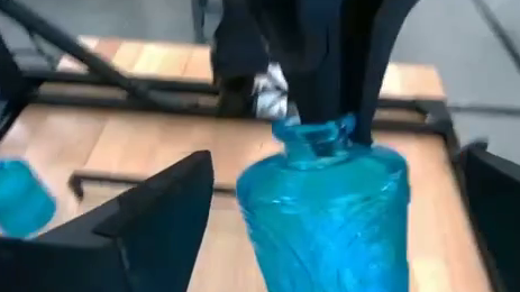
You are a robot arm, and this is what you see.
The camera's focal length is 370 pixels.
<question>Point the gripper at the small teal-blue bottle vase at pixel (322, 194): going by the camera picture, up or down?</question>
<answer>down</answer>
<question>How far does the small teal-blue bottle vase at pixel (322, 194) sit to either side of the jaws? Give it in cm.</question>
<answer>0.2 centimetres left</answer>
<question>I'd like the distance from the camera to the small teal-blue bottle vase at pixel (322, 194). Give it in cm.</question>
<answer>12.1 centimetres</answer>
